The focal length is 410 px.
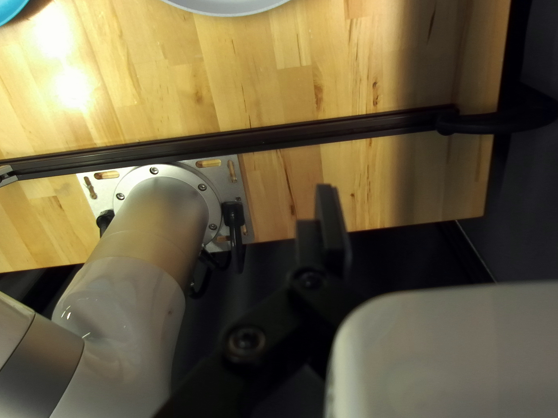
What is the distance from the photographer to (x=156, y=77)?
1.377ft

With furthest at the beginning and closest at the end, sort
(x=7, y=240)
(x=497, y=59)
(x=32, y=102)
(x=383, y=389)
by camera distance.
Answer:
(x=7, y=240) → (x=32, y=102) → (x=497, y=59) → (x=383, y=389)

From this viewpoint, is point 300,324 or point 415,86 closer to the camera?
point 300,324

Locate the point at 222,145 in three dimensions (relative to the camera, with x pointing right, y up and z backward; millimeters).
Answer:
(-61, 69, -446)

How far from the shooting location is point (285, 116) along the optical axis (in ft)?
1.439

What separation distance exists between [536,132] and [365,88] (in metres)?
0.240

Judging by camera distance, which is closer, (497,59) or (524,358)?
(524,358)

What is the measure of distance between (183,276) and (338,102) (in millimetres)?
235

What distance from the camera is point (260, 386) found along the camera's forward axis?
9.2cm

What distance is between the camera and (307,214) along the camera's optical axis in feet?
1.649

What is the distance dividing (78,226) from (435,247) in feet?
1.698

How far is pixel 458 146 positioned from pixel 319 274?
16.17 inches

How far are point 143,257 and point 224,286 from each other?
0.786 ft

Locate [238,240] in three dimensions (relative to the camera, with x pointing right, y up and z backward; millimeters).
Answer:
(-49, -38, -499)

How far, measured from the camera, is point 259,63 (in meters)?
0.410

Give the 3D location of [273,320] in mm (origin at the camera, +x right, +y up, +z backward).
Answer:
(-1, -27, -98)

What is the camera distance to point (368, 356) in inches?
2.68

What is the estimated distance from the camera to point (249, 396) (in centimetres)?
8.7

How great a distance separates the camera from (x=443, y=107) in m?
0.428

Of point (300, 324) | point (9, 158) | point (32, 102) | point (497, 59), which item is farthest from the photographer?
point (9, 158)

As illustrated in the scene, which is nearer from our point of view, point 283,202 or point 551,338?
point 551,338

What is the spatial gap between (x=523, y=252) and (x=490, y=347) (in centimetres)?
58.6

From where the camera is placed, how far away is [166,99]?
0.431 m
